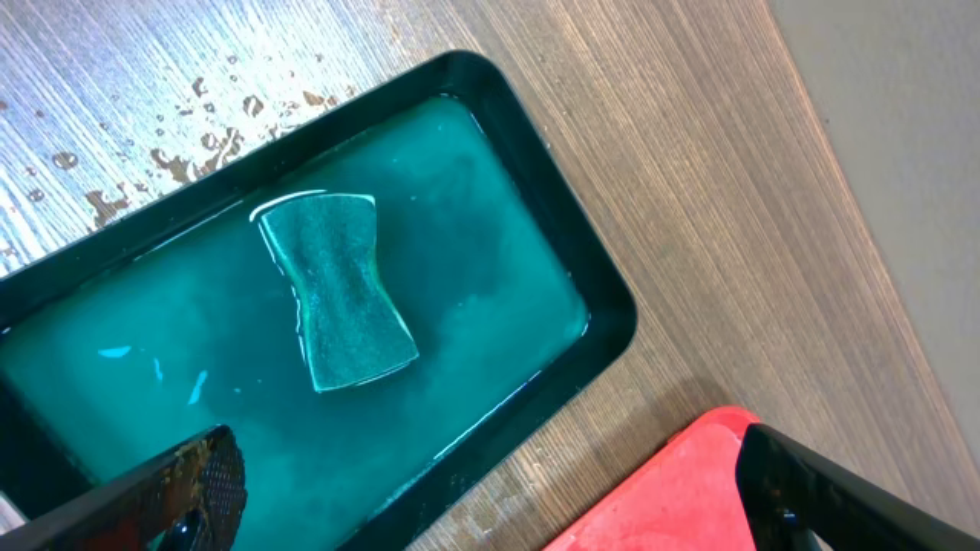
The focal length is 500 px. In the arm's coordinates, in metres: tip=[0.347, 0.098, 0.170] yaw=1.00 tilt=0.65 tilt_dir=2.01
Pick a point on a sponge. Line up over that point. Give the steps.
Sponge: at (317, 227)
Where the gripper would land: (369, 372)
Gap right in the image ≈ -0.024 m
Gap up in the image ≈ 0.068 m
Image right, in the arm's axes = (cos(yaw), sin(yaw)) = (cos(1.00), sin(1.00)) = (0.540, 0.841)
Image up, in the arm's axes = (-sin(yaw), cos(yaw)) = (-0.841, 0.540)
Move = gap right × image right + gap up × image up = -0.024 × (0.540, 0.841) + 0.068 × (-0.841, 0.540) = (-0.070, 0.017) m
New position = tip + move = (0.347, 0.098) + (-0.070, 0.017) = (0.277, 0.115) m
Distance to move = √((-0.070)² + 0.017²) = 0.072 m
Already lined up (within 0.02 m)? 0.072 ≥ 0.02, so no
